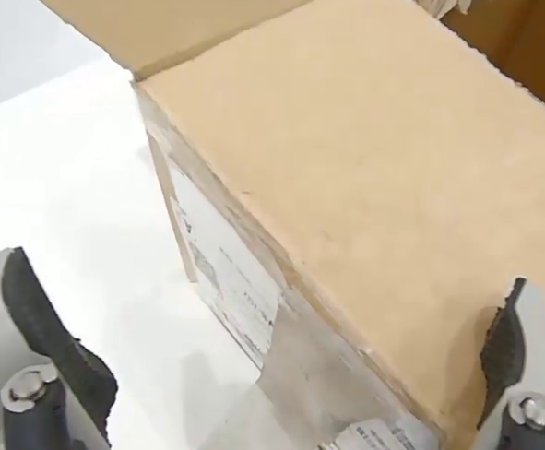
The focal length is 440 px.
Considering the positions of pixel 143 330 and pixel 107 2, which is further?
pixel 143 330

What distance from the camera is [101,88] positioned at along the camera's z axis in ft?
1.271

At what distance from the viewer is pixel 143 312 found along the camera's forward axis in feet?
0.925

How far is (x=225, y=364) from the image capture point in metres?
0.265

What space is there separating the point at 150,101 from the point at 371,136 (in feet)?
0.237

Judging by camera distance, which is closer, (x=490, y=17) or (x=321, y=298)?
(x=321, y=298)

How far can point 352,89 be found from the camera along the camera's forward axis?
14.9 centimetres

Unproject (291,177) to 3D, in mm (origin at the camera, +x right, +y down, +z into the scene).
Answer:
(6, -14, 132)

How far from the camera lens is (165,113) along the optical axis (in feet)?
0.469

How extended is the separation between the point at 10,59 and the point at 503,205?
1.603m

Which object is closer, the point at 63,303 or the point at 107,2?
the point at 107,2

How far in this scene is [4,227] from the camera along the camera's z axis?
31.2 centimetres

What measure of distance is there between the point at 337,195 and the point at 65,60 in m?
1.499

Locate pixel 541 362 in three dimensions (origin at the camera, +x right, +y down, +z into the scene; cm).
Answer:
(5.4, 2.7, 8.4)

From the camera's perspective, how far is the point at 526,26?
33.1 cm

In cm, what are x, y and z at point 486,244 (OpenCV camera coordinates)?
(6.1, 0.6, 12.4)

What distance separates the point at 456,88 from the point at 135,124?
27.8cm

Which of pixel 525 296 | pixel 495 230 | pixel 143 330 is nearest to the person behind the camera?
pixel 525 296

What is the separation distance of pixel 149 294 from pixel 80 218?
3.23 inches

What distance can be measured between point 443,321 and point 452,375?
14 millimetres

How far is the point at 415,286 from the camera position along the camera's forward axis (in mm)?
117

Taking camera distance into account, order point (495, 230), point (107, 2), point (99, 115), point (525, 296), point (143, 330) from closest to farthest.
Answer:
1. point (525, 296)
2. point (495, 230)
3. point (107, 2)
4. point (143, 330)
5. point (99, 115)

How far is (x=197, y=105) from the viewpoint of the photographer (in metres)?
0.143
